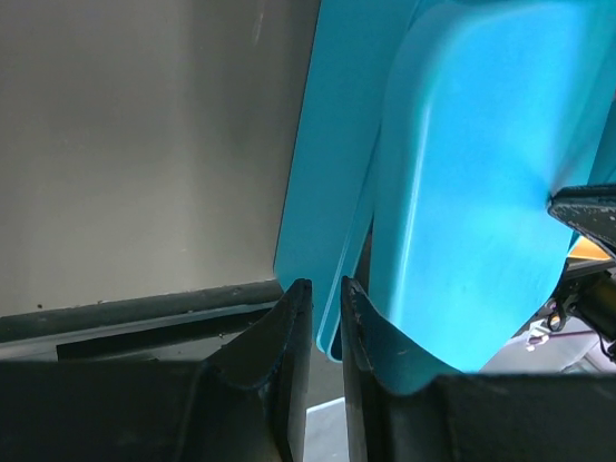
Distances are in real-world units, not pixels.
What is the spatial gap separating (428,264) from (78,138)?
0.131 metres

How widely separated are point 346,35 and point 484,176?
0.072 meters

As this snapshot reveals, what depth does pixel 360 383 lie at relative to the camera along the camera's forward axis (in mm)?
68

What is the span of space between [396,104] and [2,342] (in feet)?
0.690

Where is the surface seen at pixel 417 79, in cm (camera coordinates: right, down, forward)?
(3.0, -4.1, 11.7)

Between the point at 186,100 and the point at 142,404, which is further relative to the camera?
the point at 186,100

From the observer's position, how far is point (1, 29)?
0.407 ft

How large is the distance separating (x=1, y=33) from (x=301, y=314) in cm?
11.5

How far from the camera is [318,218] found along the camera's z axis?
0.181 metres

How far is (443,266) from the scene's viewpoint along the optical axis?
6.64 inches

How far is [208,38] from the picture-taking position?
15.0 centimetres

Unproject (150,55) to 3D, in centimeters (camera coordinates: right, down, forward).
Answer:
(-5.2, -5.8, 14.5)

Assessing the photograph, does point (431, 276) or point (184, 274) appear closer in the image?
point (431, 276)

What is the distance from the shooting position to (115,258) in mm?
190

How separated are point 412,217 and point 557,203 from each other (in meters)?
0.116

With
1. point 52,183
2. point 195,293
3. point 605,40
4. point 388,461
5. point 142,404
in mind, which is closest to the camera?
point 142,404

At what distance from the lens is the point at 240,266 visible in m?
0.229

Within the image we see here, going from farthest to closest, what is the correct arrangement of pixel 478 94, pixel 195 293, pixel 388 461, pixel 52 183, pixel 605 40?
pixel 195 293
pixel 605 40
pixel 52 183
pixel 478 94
pixel 388 461

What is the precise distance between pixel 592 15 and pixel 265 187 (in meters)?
0.149

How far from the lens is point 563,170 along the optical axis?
8.32 inches

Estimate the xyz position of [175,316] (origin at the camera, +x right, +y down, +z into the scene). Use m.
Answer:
(-0.075, 0.048, 0.248)

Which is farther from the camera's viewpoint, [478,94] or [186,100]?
[186,100]

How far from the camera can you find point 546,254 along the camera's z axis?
0.798ft
